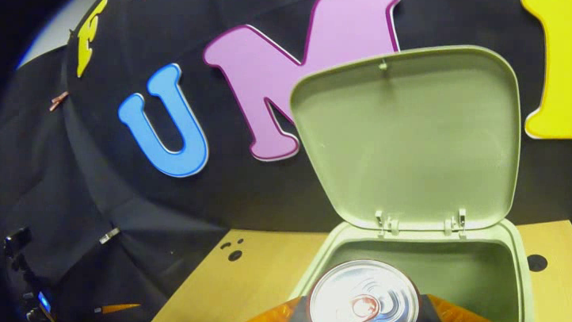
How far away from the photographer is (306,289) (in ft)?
0.668

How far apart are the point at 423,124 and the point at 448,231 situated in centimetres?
12.1

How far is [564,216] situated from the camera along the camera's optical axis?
276 mm

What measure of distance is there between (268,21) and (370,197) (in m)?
0.340

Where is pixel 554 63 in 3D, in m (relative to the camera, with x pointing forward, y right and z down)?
(0.171, 0.333, -0.180)

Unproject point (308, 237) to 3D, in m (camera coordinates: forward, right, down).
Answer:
(0.707, 0.059, 0.248)

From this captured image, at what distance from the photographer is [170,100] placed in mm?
529

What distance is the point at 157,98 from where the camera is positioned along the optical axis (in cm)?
54.1

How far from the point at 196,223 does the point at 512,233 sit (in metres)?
0.973

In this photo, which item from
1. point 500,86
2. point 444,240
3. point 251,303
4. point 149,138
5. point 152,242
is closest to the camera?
point 500,86

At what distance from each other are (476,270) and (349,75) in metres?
0.275

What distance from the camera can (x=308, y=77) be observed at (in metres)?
0.206

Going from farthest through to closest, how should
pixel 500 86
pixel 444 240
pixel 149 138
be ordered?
pixel 149 138
pixel 444 240
pixel 500 86

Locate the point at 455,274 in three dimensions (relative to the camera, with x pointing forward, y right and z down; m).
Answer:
(0.229, 0.198, 0.154)

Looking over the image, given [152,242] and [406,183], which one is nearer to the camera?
[406,183]

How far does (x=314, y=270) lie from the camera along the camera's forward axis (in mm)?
221

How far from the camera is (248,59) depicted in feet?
1.327

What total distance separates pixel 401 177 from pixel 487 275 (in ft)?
0.570

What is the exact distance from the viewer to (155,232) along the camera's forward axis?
900mm

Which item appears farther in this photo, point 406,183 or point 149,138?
point 149,138

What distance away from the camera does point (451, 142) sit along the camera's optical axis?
0.166 m

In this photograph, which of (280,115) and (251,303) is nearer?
(280,115)

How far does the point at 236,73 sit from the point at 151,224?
0.780 metres
